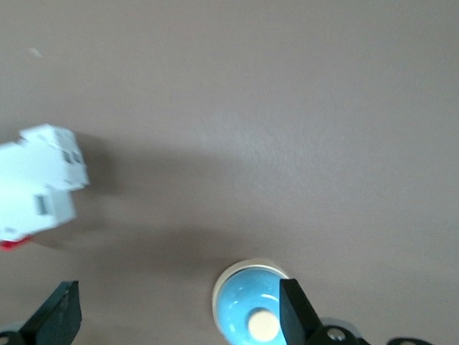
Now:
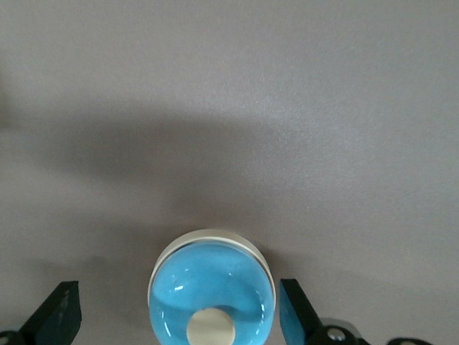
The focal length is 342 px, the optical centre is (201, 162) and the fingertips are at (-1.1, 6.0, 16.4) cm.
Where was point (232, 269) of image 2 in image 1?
[271, 285]
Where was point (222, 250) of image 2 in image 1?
[263, 273]
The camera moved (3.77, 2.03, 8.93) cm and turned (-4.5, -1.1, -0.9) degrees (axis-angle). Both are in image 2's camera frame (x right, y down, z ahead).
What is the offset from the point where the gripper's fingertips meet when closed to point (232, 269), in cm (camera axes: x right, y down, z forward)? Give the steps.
In image 1: (271, 285)
Lens distortion: small
With the camera's turn undone = (271, 285) rotated by (4.5, 1.1, 0.9) degrees = (274, 257)
Disparity in x = 274 - 232 = 42 px
Pixels from centre = 274 - 201 = 73 px
Depth = (focal length × move right - pixels from centre × move ahead) / disparity = (342 × 3.77 - 73 × 8.93) / 42 = (1289.34 - 651.89) / 42 = 637.45 / 42 = 15.2 cm
Right of the camera = (x - centre x) × depth / focal length = (232 - 201) × 15.2 / 342 = 1.4 cm
Down from the camera = (y - centre y) × depth / focal length = (269 - 162) × 15.2 / 342 = 4.8 cm
Offset = (right, down, depth) - fingertips = (1.4, 4.8, 15.2) - (-1.1, 6.0, 16.4) = (2.5, -1.2, -1.2) cm
Would closing now pinch that exact spot? maybe
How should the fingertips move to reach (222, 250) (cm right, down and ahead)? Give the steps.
In image 1: (263, 273)
Lens distortion: small
With the camera's turn undone = (263, 273) rotated by (4.5, 1.1, 0.9) degrees = (267, 245)
Disparity in x = 267 - 222 = 45 px
Pixels from centre = 267 - 201 = 66 px
Depth = (focal length × move right - pixels from centre × move ahead) / disparity = (342 × 3.77 - 66 × 8.93) / 45 = (1289.34 - 589.38) / 45 = 699.96 / 45 = 15.6 cm
Right of the camera = (x - centre x) × depth / focal length = (222 - 201) × 15.6 / 342 = 1.0 cm
Down from the camera = (y - centre y) × depth / focal length = (250 - 162) × 15.6 / 342 = 4.0 cm
Offset = (right, down, depth) - fingertips = (1.0, 4.0, 15.6) - (-1.1, 6.0, 16.4) = (2.1, -2.0, -0.8) cm
Would closing now pinch that exact spot? no
